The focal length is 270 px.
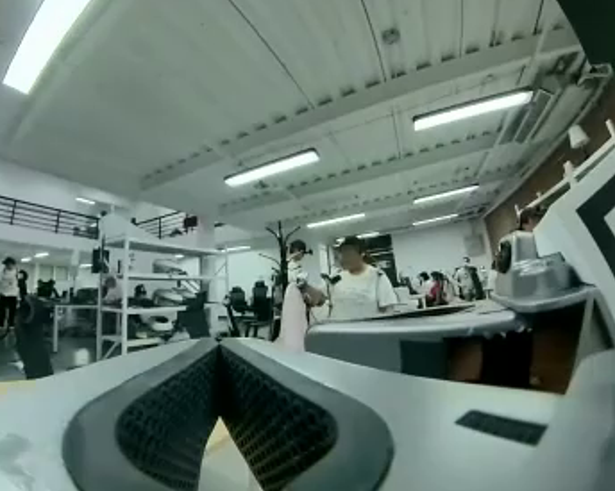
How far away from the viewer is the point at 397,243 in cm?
611.4

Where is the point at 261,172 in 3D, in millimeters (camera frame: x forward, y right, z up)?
(2912, -479, 811)

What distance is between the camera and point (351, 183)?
4235 millimetres

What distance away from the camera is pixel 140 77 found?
1.537m

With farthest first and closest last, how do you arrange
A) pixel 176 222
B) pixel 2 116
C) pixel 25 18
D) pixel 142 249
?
pixel 176 222 > pixel 142 249 > pixel 2 116 > pixel 25 18

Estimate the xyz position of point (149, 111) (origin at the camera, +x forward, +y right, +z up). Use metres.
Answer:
(1.947, -1.364, 1.218)

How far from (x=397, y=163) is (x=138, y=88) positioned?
3.567 m

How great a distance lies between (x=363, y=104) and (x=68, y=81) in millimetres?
2530

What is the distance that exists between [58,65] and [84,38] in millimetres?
364

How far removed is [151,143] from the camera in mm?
2441

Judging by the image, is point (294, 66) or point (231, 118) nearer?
point (294, 66)

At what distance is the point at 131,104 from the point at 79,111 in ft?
1.739

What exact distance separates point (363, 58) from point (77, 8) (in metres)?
1.990

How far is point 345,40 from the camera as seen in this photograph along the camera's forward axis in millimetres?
1704

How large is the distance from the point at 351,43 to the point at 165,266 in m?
3.180

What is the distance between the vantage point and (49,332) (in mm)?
2999

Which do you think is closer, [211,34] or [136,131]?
[211,34]

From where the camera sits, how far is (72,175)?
2.230 metres

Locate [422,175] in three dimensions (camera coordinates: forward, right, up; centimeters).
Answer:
(471.2, 202.2, 113.8)

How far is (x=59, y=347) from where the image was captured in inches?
114.97

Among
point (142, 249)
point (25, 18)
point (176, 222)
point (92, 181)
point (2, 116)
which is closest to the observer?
point (25, 18)

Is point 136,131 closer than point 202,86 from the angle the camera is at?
No

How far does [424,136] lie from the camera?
3.437m
